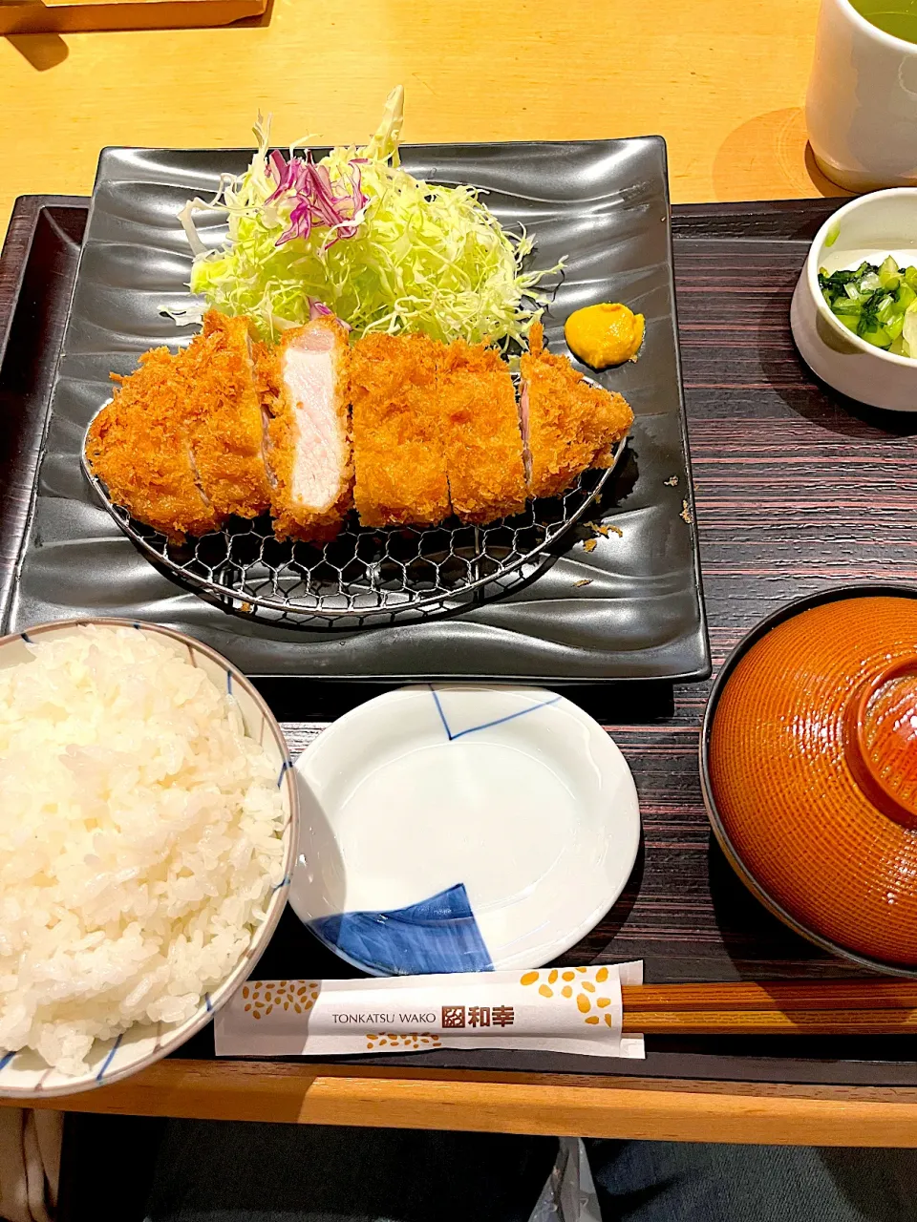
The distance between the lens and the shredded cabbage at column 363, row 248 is 39.2 centimeters.
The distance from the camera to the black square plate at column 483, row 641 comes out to 34.4 centimeters.
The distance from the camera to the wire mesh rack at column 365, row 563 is 36.7 centimeters.
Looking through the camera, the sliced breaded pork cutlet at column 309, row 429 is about 36.1 centimeters away.
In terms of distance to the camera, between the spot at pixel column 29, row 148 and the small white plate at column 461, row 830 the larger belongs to the spot at pixel column 29, row 148.
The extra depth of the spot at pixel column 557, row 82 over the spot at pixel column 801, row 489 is 9.3 centimeters.
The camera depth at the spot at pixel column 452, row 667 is 33.8 centimeters.
